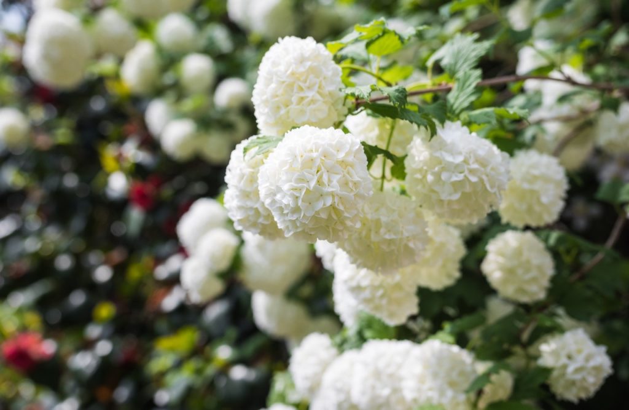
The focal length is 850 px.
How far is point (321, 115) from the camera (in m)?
0.571
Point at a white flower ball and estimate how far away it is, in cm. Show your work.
Location: (316, 183)
Opposite edges: (312, 241), (319, 129)
Size in the image = sqrt((319 - 312)^2 + (241 - 129)^2) = 112 px
Actual size: about 6.9 cm
Depth = focal length * actual size / size in the image = 850 * 6.9 / 112 = 52.4 cm
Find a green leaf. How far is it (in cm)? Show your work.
Location: (464, 91)
Opposite edges: (452, 113), (476, 69)
Size in the image = sqrt((476 - 452)^2 + (113 - 69)^2) = 50 px
Actual size: about 3.7 cm
Depth = focal length * actual size / size in the image = 850 * 3.7 / 50 = 62.9 cm
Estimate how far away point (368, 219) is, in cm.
57.4
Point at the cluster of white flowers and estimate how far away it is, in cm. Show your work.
Location: (456, 174)
Opposite edges: (408, 152), (501, 194)
Size in the image = sqrt((501 - 408)^2 + (194 - 152)^2) = 102 px
Actual size: about 6.9 cm
Depth = focal length * actual size / size in the image = 850 * 6.9 / 102 = 57.5 cm
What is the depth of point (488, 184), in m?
0.570
